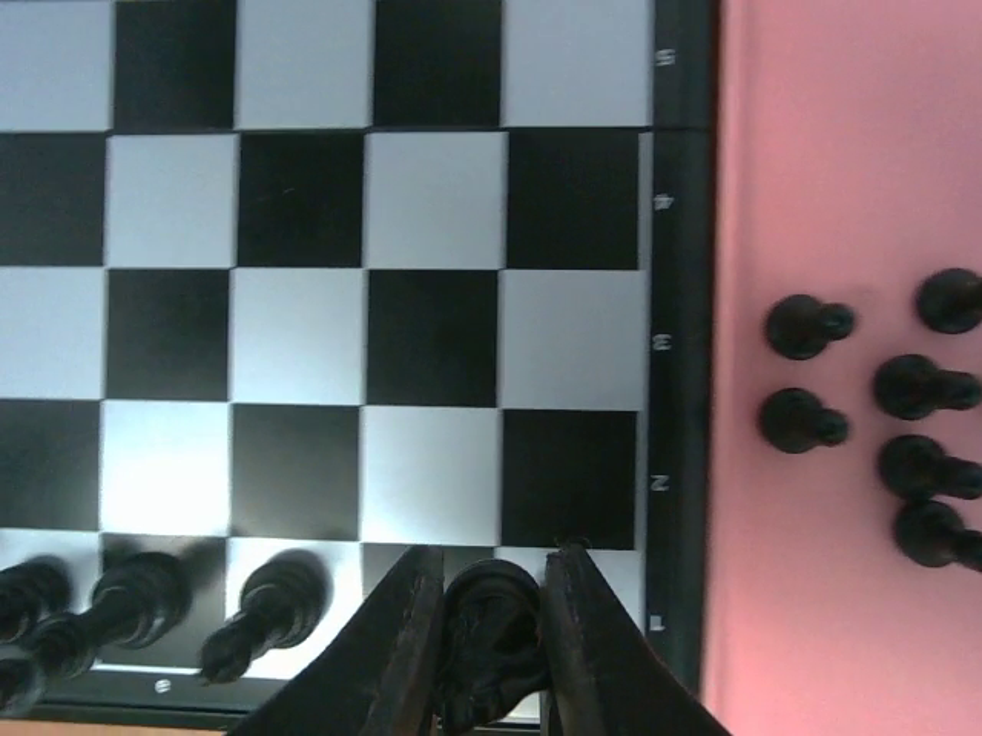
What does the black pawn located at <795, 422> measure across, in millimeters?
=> 14
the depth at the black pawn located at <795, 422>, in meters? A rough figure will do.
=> 0.14
